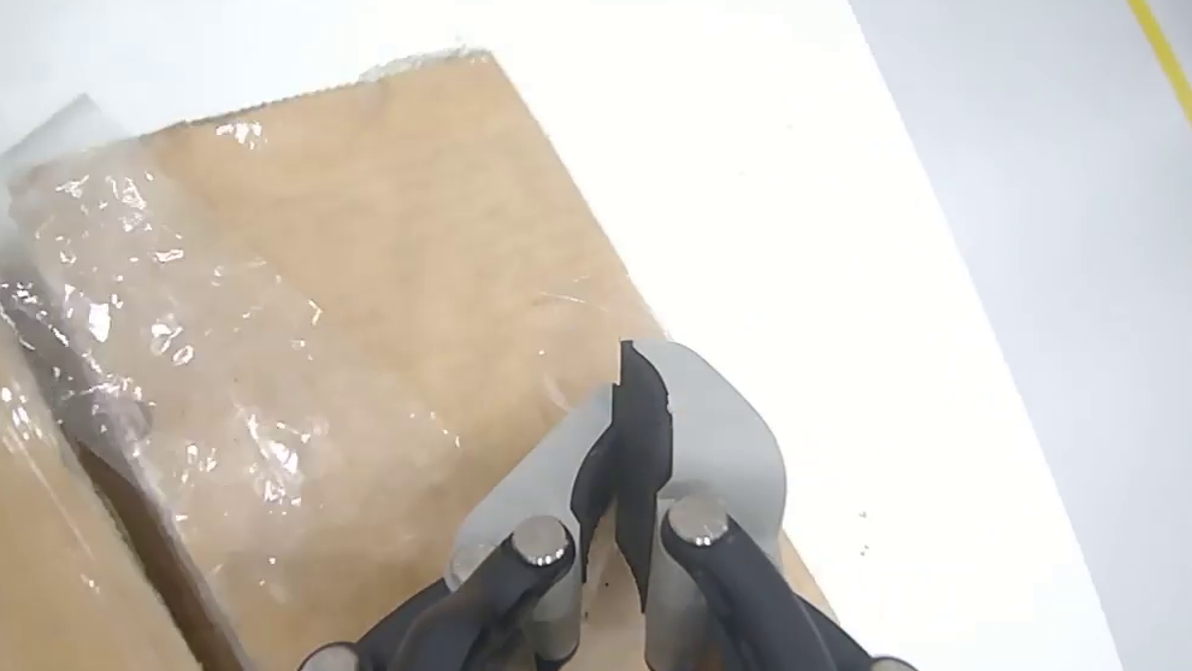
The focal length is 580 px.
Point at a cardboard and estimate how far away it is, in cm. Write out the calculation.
Pixel: (414, 199)
Edges: (137, 451), (590, 213)
Size in pixels = sqrt((590 - 137)^2 + (451 - 213)^2) = 512 px
True size ≈ 11.6 cm
Distance from the camera = focal length * true size / size in pixels = 580 * 11.6 / 512 = 13.1 cm
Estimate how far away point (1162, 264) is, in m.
1.326
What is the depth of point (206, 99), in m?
0.298
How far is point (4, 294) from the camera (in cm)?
11.7
